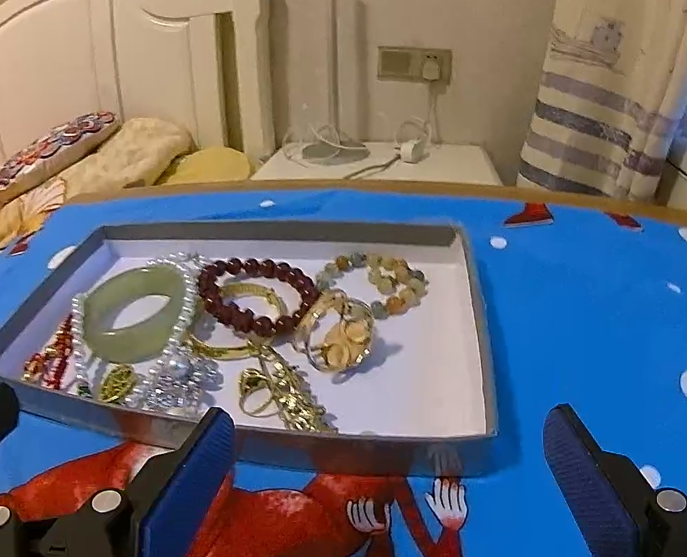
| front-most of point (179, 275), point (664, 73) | point (179, 275) |
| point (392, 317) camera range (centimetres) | 25.2 |
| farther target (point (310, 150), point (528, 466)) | point (310, 150) |
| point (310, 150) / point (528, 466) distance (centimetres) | 90.3 |
